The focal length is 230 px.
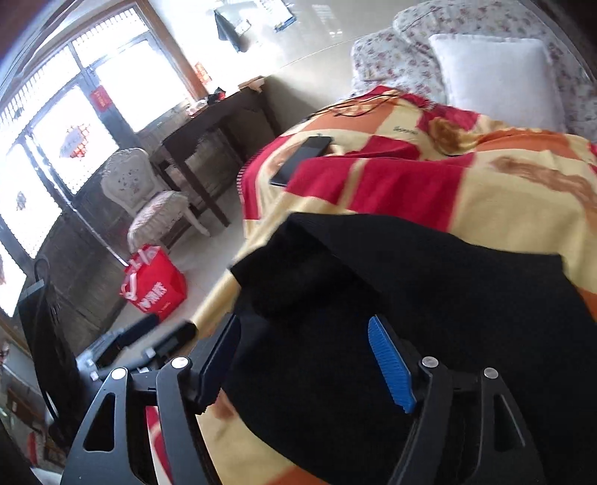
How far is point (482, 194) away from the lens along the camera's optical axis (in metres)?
0.151

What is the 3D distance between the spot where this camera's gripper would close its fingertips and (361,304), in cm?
5.6

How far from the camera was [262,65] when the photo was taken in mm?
1221

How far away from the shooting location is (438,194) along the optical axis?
180mm

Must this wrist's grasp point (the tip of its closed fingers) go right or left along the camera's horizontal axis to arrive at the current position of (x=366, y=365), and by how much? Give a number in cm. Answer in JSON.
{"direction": "right", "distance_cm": 4.1}

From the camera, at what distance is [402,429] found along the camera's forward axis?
0.103 metres

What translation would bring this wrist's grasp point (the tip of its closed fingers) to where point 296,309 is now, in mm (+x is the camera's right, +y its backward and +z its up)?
(-7, -57, -7)

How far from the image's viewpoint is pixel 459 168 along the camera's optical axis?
0.170m

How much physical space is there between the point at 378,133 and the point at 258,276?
441mm

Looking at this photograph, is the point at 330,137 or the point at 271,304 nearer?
the point at 271,304

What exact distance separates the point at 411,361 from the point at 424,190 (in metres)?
0.172

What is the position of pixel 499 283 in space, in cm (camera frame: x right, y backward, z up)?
(13.2, -11.2, -1.8)

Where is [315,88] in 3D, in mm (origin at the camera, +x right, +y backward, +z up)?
(79, -1183, 1071)

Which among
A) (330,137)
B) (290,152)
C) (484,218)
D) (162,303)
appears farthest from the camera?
(162,303)

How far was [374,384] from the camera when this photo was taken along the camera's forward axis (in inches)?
4.98

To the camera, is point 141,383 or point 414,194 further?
point 414,194

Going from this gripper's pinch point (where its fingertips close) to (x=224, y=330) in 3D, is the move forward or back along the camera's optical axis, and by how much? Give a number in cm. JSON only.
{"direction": "back", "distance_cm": 3.3}

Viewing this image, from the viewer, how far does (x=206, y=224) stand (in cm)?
182.9

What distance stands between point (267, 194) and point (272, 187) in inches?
1.05

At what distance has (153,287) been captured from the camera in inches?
43.30

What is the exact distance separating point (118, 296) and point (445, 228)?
2569 millimetres

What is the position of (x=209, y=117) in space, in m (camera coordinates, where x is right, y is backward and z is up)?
(-0.614, -1.217, 0.911)

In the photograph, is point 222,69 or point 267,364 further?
point 222,69

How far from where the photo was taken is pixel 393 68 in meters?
0.561

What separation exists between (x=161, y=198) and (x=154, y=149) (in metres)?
0.780

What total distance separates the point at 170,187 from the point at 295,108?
1298 mm

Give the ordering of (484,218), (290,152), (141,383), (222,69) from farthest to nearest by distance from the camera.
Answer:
(222,69), (290,152), (484,218), (141,383)
